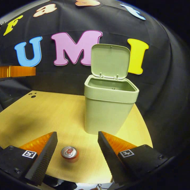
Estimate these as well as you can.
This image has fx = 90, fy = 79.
Between the pale green bin located at (108, 105) and the wooden table located at (34, 116), the object deeper in the scene is the wooden table.
The estimated depth of pixel (118, 149) from the camera is 8 cm.
The camera sees pixel (146, 101) at a depth of 71 cm.
Pixel (6, 98) is more remote from the camera than pixel (83, 152) by 32 cm.
The photo places pixel (125, 42) at a depth of 43 cm.
In camera coordinates, pixel (44, 54) has a depth of 50 cm.
